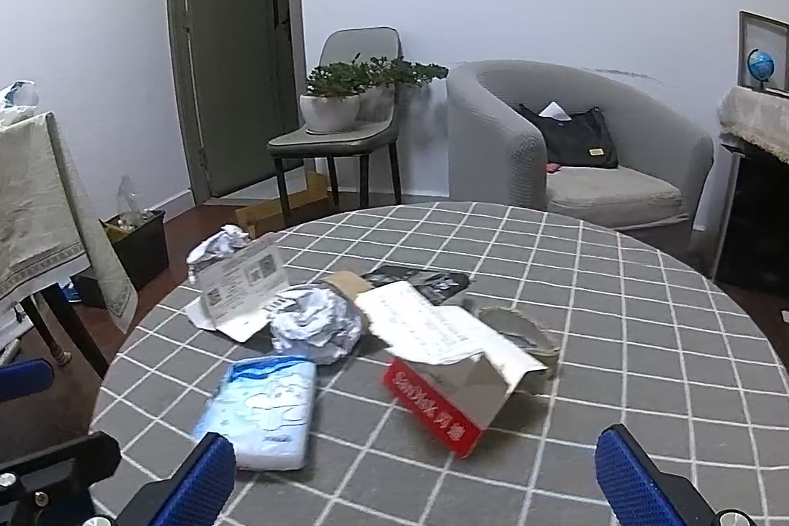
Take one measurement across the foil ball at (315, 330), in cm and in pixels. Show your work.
Real size ~ 4.8 cm
Edges: (313, 284), (318, 364)
Size in pixels = sqrt((318 - 313)**2 + (364 - 284)**2) = 80 px
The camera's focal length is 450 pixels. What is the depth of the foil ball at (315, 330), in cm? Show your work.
Depth = focal length * real size / size in pixels = 450 * 4.8 / 80 = 27.0 cm
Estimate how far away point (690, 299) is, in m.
0.312
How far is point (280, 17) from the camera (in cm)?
234.4
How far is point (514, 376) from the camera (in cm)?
20.0
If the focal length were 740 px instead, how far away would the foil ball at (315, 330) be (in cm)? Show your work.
Depth = focal length * real size / size in pixels = 740 * 4.8 / 80 = 44.4 cm
